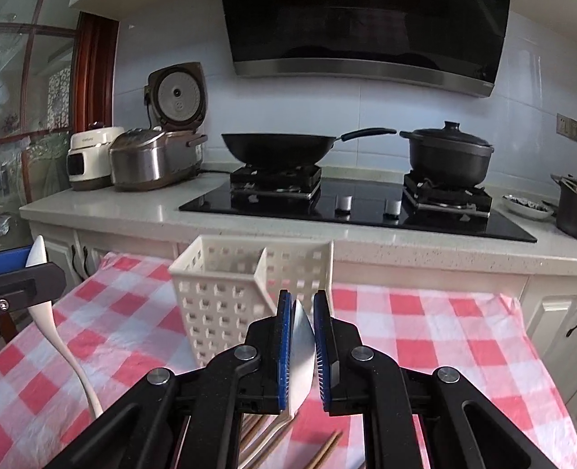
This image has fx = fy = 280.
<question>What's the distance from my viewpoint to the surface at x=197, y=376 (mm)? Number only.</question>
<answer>74</answer>
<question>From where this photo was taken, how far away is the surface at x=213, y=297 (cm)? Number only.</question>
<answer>23.7</answer>
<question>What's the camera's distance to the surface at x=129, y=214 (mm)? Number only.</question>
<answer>565</answer>
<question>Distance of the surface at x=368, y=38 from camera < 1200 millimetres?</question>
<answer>Yep.</answer>
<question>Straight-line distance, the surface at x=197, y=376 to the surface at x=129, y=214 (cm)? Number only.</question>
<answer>60.3</answer>
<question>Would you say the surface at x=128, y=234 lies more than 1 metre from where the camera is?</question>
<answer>Nope.</answer>
